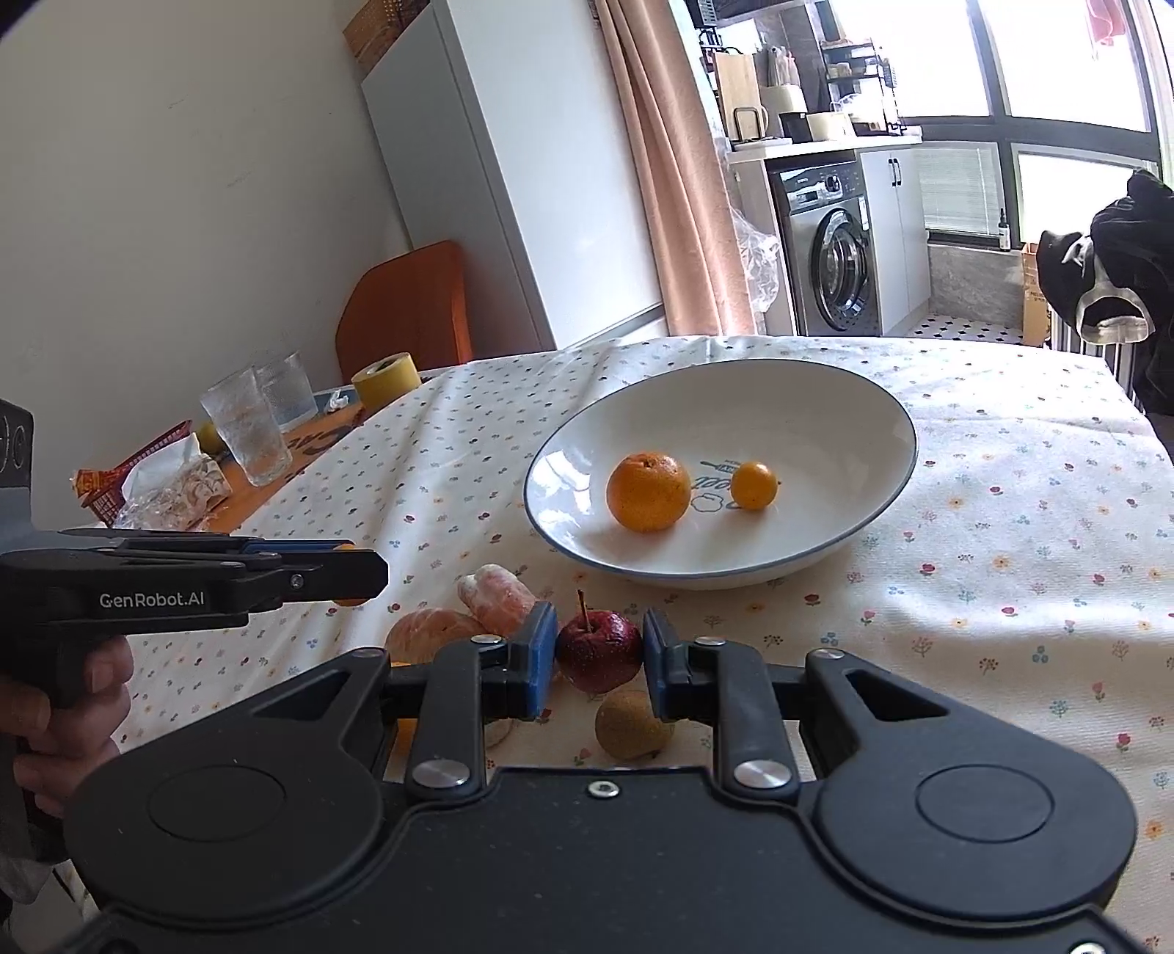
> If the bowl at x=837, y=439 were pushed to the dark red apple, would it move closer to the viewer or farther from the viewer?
closer
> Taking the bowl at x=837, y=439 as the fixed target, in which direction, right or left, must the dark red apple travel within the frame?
right
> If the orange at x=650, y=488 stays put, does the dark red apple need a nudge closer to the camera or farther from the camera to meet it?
farther
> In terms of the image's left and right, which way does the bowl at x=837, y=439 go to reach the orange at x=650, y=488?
left
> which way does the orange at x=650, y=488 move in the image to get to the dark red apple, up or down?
down
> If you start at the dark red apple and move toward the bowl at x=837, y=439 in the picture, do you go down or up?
up
